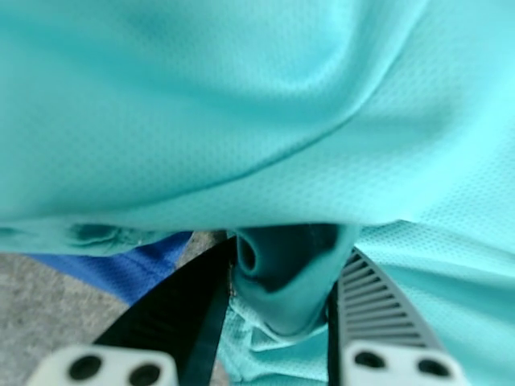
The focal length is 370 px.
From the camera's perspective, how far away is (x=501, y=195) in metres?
0.113

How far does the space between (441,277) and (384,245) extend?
28 mm

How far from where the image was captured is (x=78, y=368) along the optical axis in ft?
0.234

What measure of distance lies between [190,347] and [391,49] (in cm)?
8.9

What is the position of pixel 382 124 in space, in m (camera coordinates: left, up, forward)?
(-0.036, 0.018, 0.100)

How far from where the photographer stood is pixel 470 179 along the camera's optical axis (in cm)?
11.2

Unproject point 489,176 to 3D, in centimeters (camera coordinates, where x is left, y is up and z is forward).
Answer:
(-7.3, 0.4, 11.2)

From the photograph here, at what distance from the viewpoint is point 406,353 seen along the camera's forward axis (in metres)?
0.075

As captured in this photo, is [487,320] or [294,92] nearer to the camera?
[294,92]

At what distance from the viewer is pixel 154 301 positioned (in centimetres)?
9.5

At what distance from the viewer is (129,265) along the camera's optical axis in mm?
124

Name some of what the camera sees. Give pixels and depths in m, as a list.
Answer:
- blue cloth (121, 269): 0.124 m

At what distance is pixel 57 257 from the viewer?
125 millimetres

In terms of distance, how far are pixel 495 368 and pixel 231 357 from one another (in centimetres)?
9.9

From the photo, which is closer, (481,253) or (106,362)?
(106,362)

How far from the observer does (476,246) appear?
12.2 centimetres

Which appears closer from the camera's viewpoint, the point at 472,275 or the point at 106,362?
the point at 106,362

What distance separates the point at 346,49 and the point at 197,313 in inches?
3.15
